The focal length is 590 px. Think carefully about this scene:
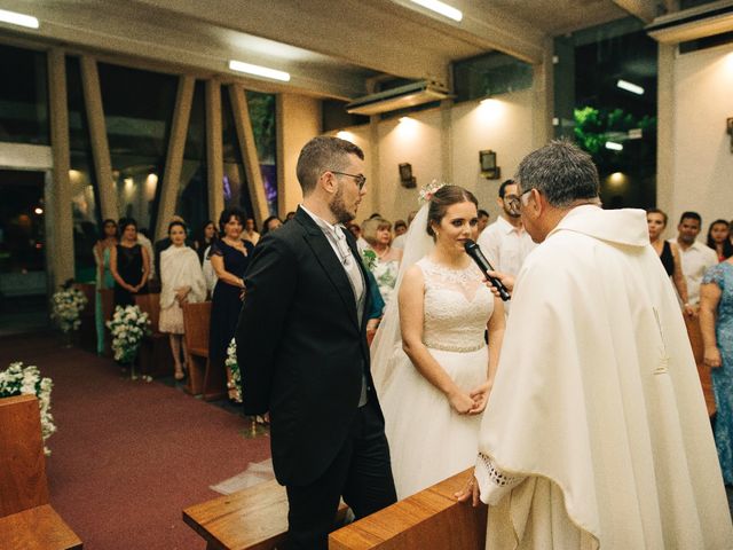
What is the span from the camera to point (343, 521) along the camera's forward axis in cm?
252

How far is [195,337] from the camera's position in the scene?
5.96 metres

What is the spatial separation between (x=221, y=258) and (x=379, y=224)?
5.15 feet

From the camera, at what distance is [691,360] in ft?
5.35

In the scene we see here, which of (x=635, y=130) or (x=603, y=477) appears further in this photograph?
(x=635, y=130)

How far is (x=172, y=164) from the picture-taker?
11.2 meters

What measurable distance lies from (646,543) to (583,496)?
28 cm

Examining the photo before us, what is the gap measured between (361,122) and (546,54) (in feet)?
15.3

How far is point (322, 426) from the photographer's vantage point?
6.03 ft

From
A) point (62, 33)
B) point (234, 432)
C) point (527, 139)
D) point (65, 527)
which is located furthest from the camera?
point (527, 139)

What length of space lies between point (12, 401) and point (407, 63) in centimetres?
906

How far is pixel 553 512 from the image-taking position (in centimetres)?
139

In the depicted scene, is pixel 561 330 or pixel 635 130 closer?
pixel 561 330

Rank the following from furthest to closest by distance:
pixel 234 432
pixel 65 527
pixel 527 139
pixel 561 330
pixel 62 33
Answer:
pixel 527 139 → pixel 62 33 → pixel 234 432 → pixel 65 527 → pixel 561 330

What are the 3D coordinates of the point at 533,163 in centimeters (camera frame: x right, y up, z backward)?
(45, 30, -158)

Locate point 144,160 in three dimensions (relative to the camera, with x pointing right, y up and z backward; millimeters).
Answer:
(-4218, 2169, -11211)

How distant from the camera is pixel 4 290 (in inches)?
395

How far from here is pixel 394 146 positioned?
1195 cm

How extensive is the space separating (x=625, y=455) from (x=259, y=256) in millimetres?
1165

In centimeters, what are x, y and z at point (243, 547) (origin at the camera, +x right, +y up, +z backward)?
(-43, -95, -205)

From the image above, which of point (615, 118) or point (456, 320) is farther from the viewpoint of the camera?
point (615, 118)

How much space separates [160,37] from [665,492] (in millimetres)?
9518

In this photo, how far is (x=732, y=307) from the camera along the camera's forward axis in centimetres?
343
